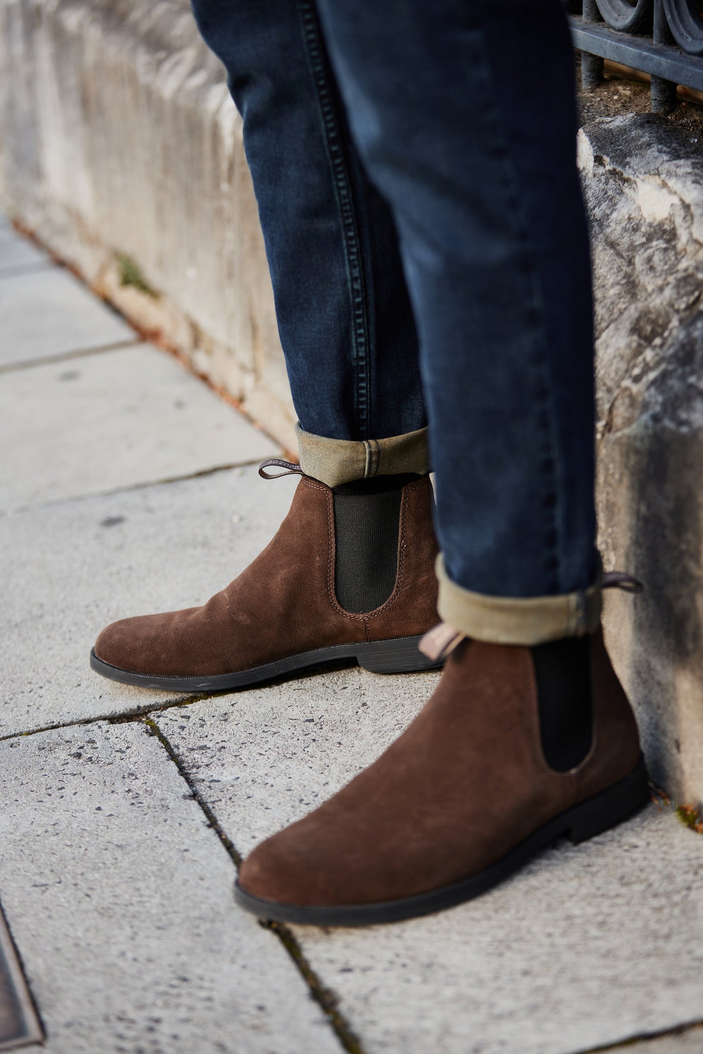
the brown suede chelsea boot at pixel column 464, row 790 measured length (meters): 0.281
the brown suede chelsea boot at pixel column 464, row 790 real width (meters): 0.120
